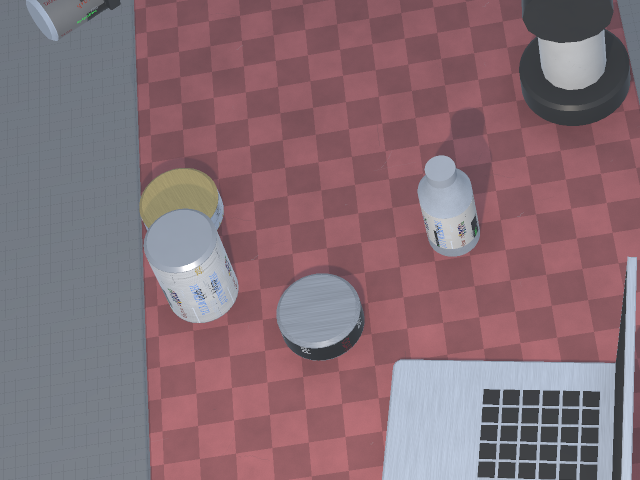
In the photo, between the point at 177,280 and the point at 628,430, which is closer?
the point at 628,430

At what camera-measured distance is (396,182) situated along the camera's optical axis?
1.947m

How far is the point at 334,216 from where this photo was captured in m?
1.938

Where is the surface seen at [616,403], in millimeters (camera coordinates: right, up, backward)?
(270, -149, -1692)

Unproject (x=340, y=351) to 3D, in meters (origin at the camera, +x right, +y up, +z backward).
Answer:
(0.020, -0.110, -1.840)

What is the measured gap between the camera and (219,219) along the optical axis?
6.386 ft

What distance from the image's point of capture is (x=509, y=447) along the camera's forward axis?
69.00 inches

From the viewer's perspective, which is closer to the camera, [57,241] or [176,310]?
[176,310]

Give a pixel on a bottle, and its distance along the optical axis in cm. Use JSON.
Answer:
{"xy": [448, 208], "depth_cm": 181.4}

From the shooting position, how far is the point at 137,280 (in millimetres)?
2684

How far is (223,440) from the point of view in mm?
1823

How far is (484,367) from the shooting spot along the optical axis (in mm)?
1802

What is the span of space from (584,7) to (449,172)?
205 millimetres

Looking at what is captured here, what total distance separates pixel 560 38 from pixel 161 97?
1.554 feet

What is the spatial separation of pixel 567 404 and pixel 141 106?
1.984ft

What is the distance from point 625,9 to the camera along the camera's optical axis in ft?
9.143

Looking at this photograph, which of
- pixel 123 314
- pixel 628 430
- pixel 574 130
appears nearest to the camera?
pixel 628 430

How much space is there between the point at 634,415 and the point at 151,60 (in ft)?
2.276
